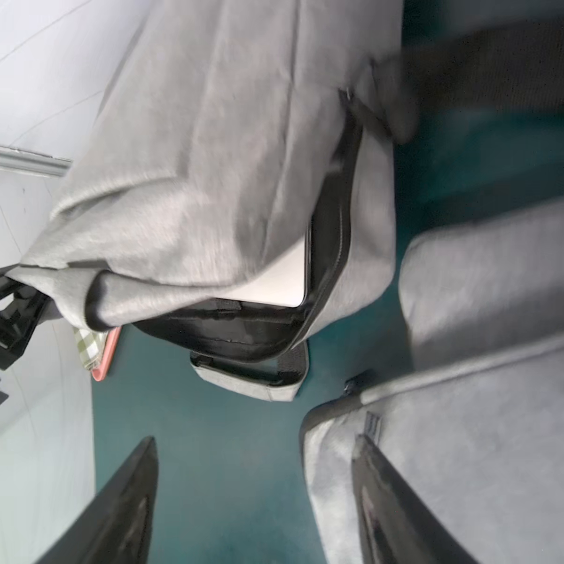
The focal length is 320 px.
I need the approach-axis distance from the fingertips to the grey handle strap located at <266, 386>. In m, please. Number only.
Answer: 0.157
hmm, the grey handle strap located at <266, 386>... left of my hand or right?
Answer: right
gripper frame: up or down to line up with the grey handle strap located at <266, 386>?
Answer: down
